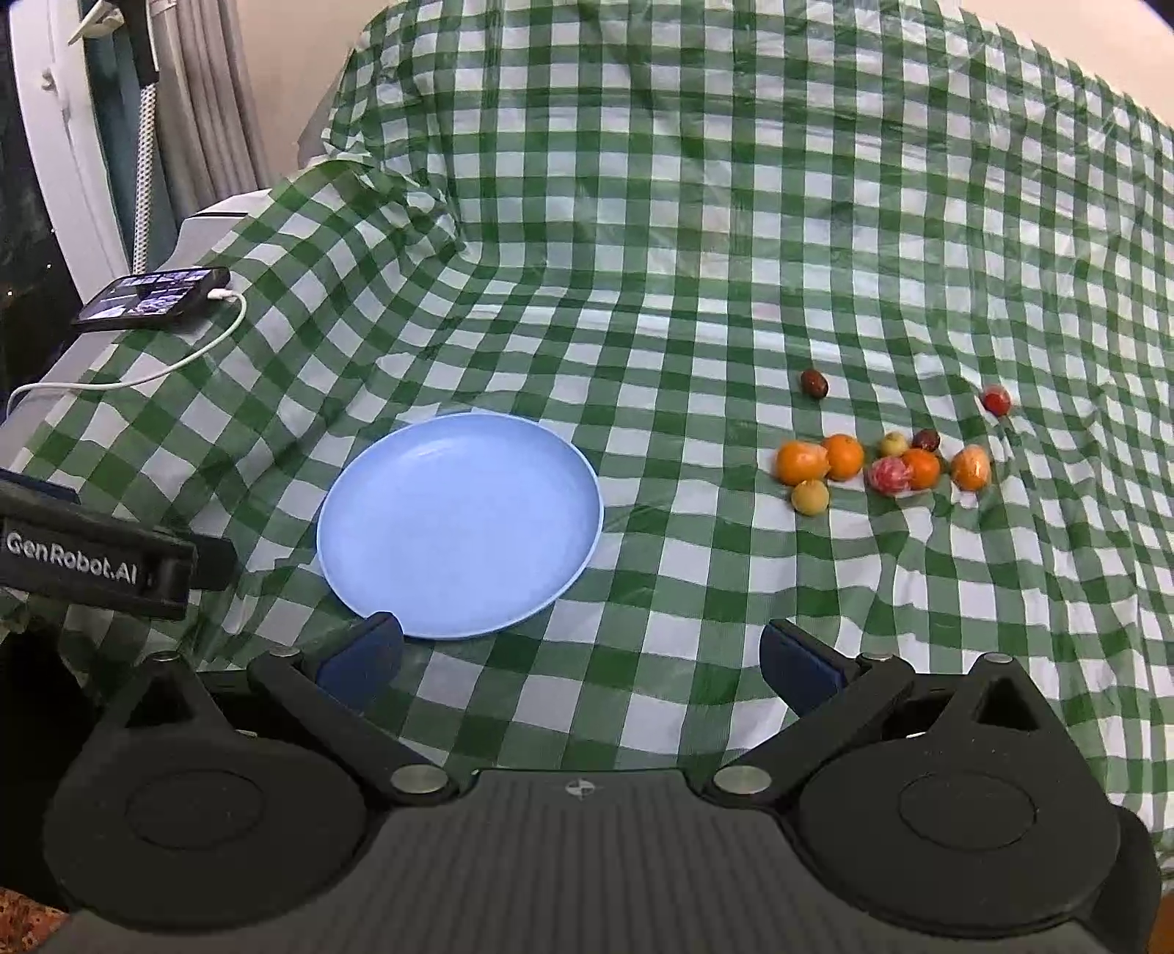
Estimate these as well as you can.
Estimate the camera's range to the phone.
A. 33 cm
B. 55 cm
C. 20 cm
A. 33 cm
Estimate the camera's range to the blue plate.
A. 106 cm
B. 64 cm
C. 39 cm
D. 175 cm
C. 39 cm
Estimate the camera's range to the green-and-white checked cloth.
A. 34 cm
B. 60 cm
B. 60 cm
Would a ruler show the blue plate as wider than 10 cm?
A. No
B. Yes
B. Yes
